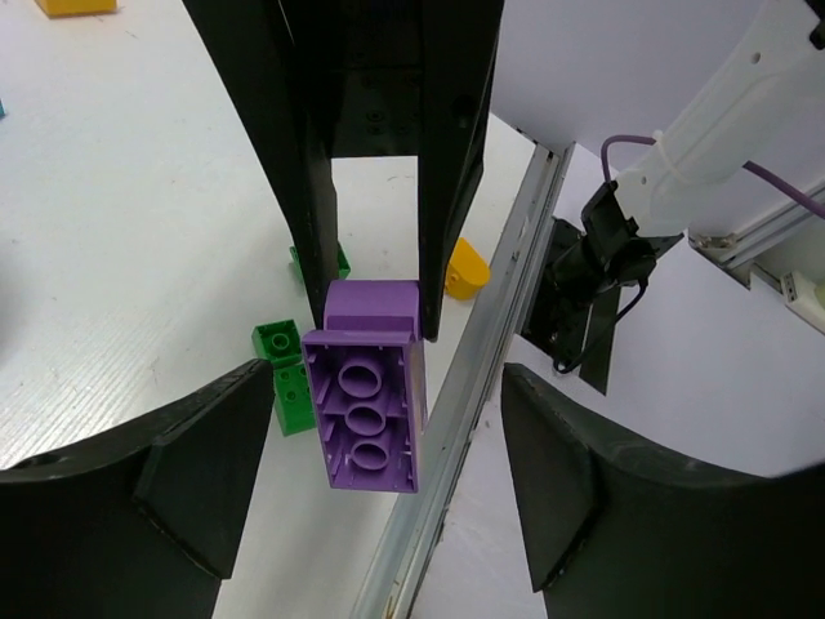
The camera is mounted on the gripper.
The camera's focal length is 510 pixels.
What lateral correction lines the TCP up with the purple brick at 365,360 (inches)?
0.2 to the left

